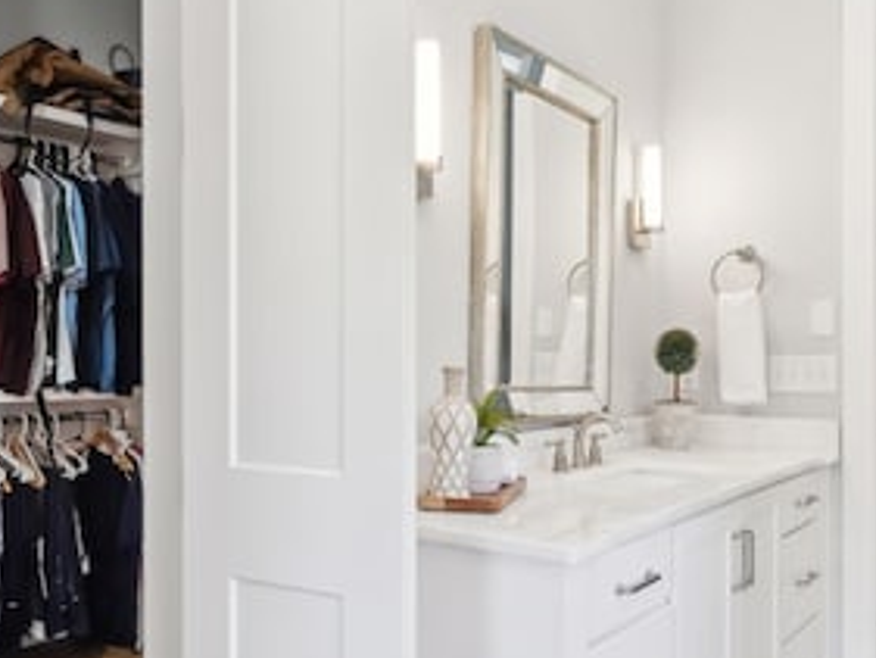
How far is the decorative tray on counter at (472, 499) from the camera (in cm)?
166.5
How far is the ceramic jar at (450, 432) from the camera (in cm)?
172.9
